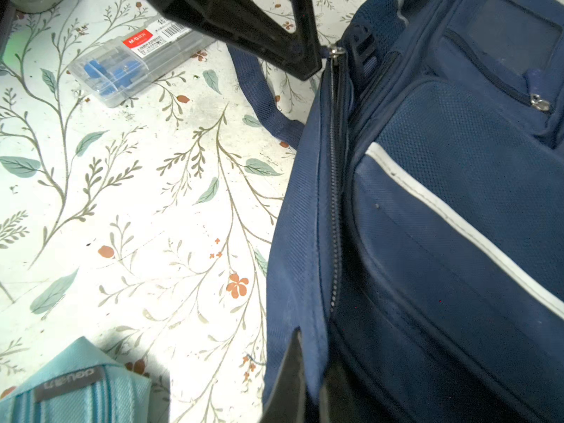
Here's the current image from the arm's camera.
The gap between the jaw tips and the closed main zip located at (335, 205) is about 5.2 centimetres.
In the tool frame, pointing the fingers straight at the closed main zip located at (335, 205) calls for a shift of 1.0 centimetres to the right and 4.5 centimetres up.
